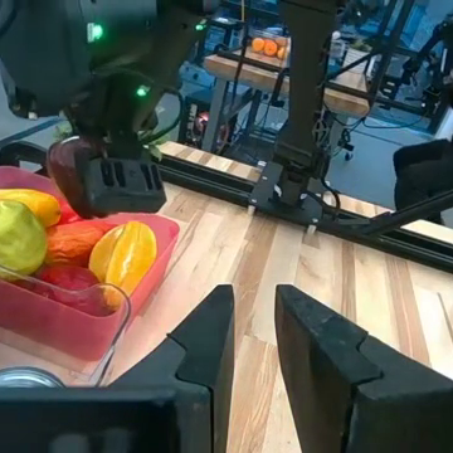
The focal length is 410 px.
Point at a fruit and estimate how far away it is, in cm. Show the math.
Location: (1, 232)
Endpoints: (0, 201), (0, 277)
Size in pixels = 277 - 201 = 76 px
Real size: about 7.0 cm
Distance = focal length * real size / size in pixels = 410 * 7.0 / 76 = 37.8 cm
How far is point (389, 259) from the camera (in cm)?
67.1
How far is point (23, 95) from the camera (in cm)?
24.7
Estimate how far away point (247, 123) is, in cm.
289.5
